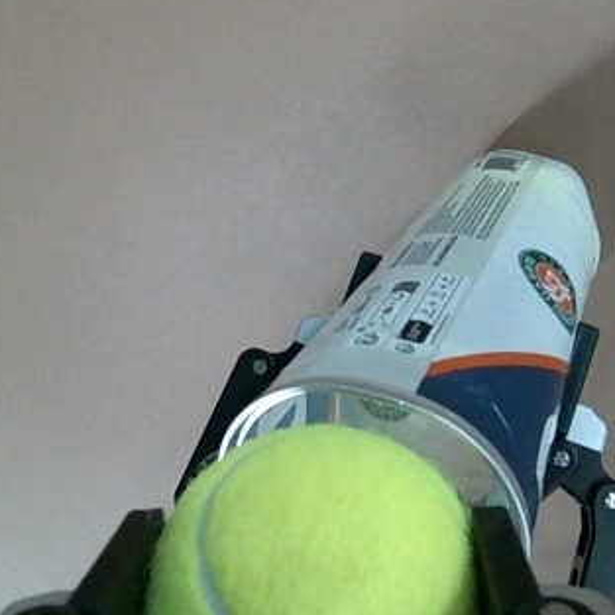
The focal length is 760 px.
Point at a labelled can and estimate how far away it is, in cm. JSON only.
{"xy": [445, 356], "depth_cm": 14.9}
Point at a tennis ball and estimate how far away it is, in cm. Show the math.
Location: (313, 600)
Endpoints: (152, 576), (472, 576)
Apparent size = 472 - 152 = 320 px
Physical size ≈ 5.4 cm
Distance = focal length · physical size / apparent size = 760 · 5.4 / 320 = 12.8 cm
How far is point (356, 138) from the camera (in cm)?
33.7
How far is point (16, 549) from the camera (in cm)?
55.6
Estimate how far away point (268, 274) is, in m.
0.379
